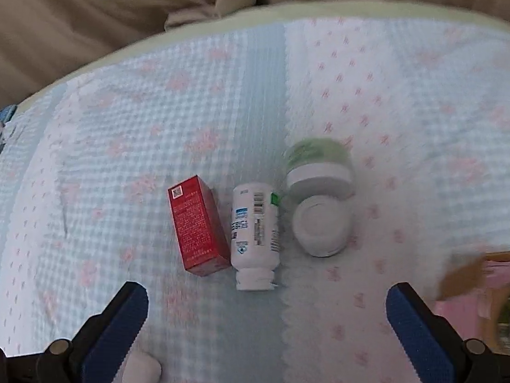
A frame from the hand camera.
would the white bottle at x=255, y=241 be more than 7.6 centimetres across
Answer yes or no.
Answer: No.
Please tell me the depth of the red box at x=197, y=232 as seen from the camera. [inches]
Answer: 11.1 inches.
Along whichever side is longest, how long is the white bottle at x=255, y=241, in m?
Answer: 0.104 metres.
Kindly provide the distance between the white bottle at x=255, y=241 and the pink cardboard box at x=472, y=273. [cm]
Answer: 19.1 centimetres.
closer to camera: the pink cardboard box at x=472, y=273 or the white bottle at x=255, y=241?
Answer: The pink cardboard box.
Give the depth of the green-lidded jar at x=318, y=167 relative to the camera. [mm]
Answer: 250 millimetres.
